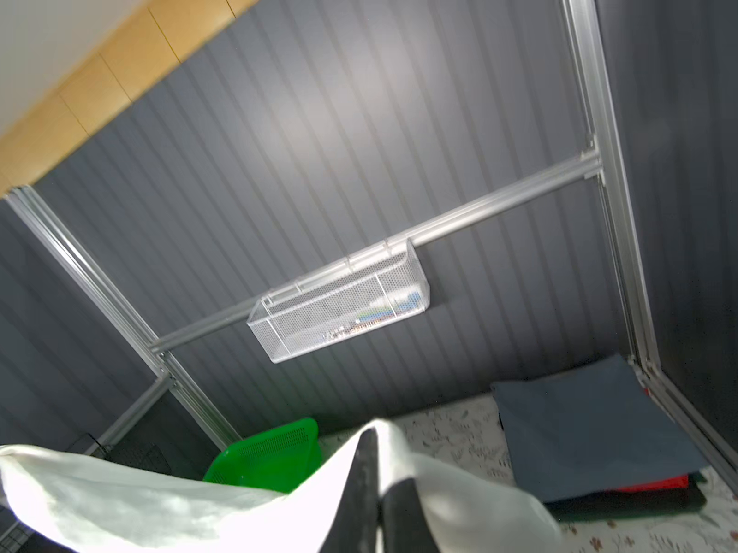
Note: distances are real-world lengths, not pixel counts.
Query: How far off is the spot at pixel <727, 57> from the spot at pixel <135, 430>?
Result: 125.0 cm
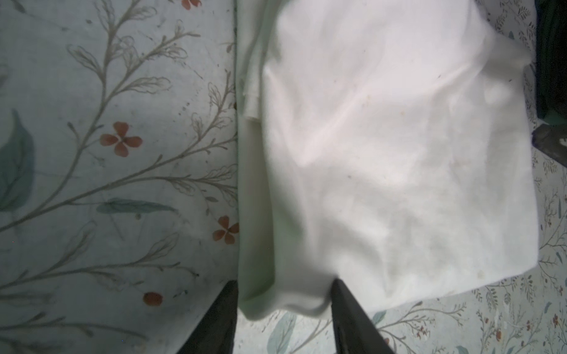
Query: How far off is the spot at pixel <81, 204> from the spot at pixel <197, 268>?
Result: 5.5 cm
